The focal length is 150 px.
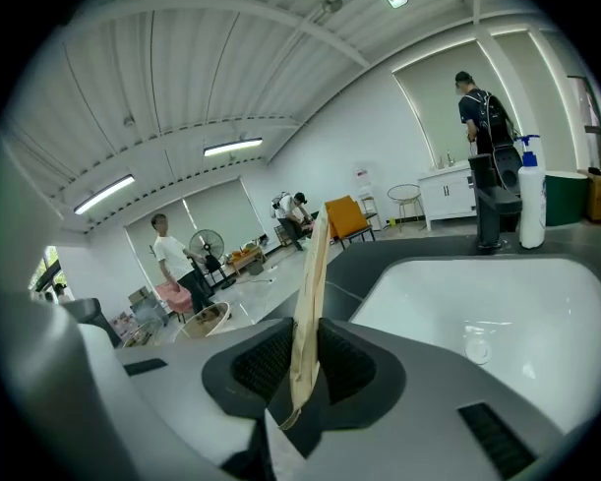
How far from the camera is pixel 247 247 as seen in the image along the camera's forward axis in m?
4.213

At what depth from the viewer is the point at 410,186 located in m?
2.104

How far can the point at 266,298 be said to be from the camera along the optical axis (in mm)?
2077

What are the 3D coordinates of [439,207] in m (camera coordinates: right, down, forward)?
(1.868, -0.475, 1.535)

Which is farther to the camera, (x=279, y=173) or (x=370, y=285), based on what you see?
(x=279, y=173)

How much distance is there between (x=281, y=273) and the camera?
274.1 cm

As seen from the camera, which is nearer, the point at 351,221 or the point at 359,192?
the point at 351,221

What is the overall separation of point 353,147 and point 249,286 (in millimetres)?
3447

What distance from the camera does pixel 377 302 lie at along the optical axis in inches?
10.30

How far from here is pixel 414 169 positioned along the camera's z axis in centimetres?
195.3

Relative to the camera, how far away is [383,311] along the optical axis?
236 mm

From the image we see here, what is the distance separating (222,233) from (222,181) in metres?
1.554

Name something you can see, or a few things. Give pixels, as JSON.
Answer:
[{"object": "thin tan wooden strip", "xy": [310, 279]}]

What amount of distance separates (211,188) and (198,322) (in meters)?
3.910

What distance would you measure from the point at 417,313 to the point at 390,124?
2979 mm

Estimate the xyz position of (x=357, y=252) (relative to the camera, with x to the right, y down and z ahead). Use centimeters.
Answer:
(19.3, 3.9, 48.1)

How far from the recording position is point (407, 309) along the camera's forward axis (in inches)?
8.40

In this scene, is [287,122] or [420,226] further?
[287,122]
